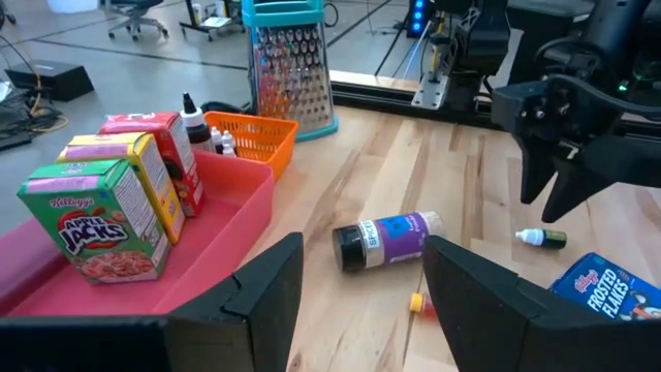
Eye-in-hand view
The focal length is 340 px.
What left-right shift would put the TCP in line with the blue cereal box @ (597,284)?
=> 0.219 meters right
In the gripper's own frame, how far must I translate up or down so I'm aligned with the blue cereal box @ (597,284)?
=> 0.121 meters down
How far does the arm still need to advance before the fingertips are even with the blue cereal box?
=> 0.146 meters
